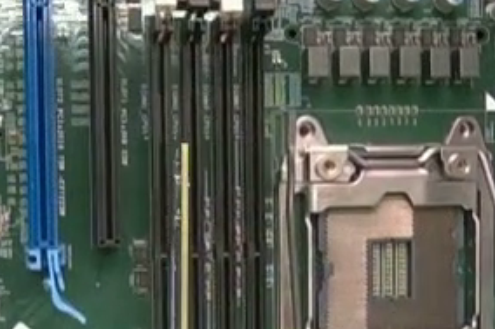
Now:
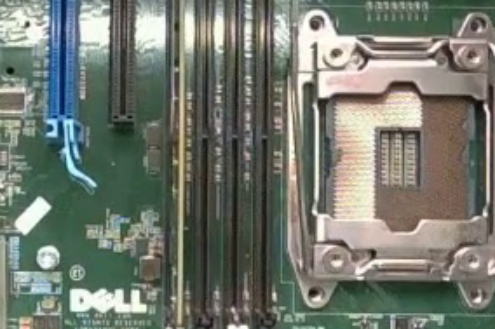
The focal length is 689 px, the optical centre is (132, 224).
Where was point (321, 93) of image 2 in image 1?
[314, 206]
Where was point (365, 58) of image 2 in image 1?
[357, 168]
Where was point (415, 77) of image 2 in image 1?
[407, 187]
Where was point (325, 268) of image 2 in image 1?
out of view
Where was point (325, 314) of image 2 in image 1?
out of view
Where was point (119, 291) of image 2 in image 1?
out of view
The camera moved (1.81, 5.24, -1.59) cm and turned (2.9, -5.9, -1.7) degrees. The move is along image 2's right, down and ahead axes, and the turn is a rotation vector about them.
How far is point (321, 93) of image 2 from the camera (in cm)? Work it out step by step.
Match in image 1: (314, 206)
Lens distortion: small
Without the rotation = (314, 206) rotated by (-2.9, 5.9, 1.7) degrees = (392, 248)
Disparity in y = 248 − 93 = 155 px
Pixels from centre = 248 − 224 = 24 px
Depth = (focal length × move down − pixels from centre × move ahead) / disparity = (689 × 5.24 − 24 × (-1.59)) / 155 = (3610.36 − (-38.16)) / 155 = 3648.52 / 155 = 23.5 cm
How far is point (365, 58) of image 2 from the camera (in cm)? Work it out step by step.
Match in image 1: (357, 168)
Lens distortion: small
Without the rotation = (357, 168) rotated by (-2.9, 5.9, 1.7) degrees = (439, 209)
Disparity in y = 209 − 58 = 151 px
Pixels from centre = 209 − 224 = -15 px
Depth = (focal length × move down − pixels from centre × move ahead) / disparity = (689 × 5.24 − (-15) × (-1.59)) / 151 = (3610.36 − 23.85) / 151 = 3586.51 / 151 = 23.8 cm
